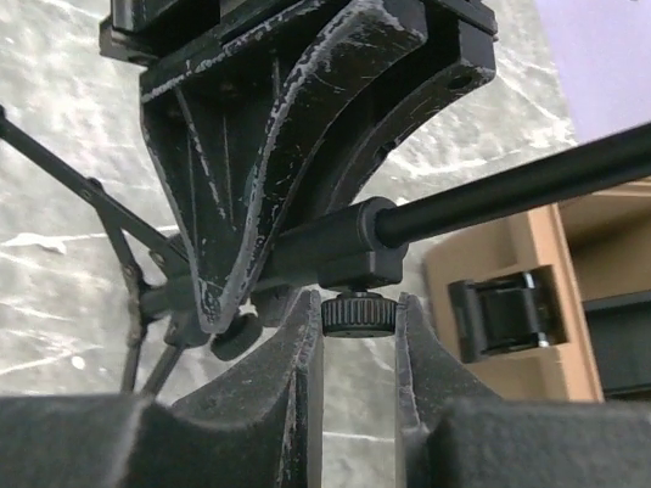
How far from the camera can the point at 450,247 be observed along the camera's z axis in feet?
1.45

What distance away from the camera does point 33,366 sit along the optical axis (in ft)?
1.16

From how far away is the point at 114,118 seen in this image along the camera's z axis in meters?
0.41

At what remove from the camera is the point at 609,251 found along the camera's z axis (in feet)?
1.69

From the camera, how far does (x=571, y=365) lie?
305mm

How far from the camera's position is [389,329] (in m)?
0.13

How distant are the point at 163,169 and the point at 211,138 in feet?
0.08

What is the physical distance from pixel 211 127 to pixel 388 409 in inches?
13.31

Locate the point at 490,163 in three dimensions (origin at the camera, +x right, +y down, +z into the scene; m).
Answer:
(0.182, -0.088, 0.562)

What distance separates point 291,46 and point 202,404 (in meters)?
0.09

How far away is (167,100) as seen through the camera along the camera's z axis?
167 millimetres

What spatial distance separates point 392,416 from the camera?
0.44m

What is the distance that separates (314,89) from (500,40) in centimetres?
57.9

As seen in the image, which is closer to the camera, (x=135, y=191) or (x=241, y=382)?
(x=241, y=382)

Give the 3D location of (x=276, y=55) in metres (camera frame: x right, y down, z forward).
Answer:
(-0.012, -0.048, 0.136)

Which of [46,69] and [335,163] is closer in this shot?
[335,163]

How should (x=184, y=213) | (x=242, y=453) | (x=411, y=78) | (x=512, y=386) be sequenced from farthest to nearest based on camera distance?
(x=512, y=386) → (x=184, y=213) → (x=411, y=78) → (x=242, y=453)

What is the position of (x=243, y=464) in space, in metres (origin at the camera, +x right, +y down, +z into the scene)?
(-0.010, 0.028, 0.069)

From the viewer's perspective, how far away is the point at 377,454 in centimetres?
42.6

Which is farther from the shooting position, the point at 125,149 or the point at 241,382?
the point at 125,149

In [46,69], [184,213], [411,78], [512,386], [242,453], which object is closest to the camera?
[242,453]

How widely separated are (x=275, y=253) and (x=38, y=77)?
0.33 meters

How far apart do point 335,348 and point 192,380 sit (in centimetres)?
11.3
